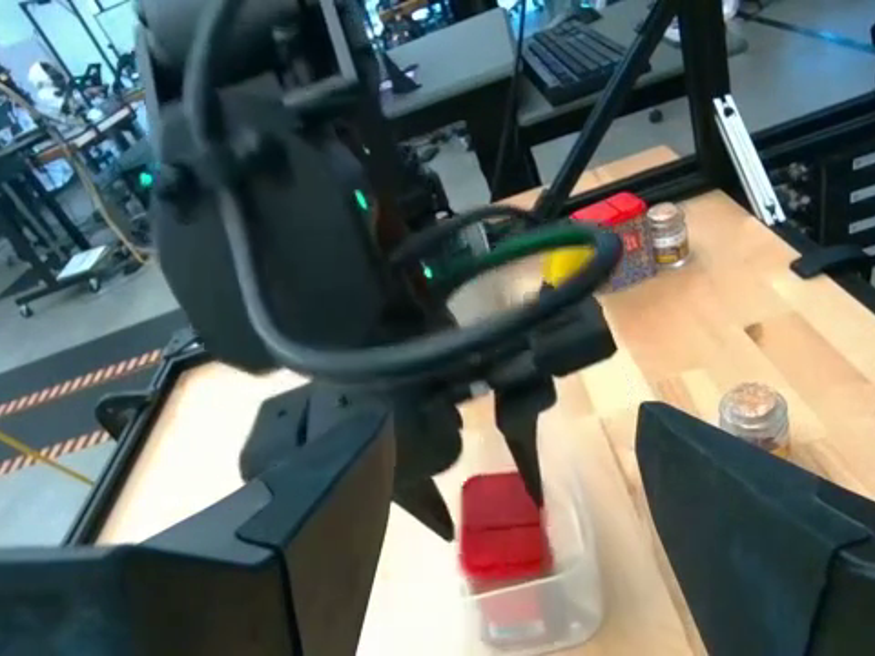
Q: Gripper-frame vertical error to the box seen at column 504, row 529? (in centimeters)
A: down by 15.3 cm
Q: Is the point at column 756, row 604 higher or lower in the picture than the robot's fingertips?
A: lower
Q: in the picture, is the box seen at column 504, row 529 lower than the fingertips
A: yes
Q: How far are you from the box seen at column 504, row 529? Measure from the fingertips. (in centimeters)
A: about 22.8 cm
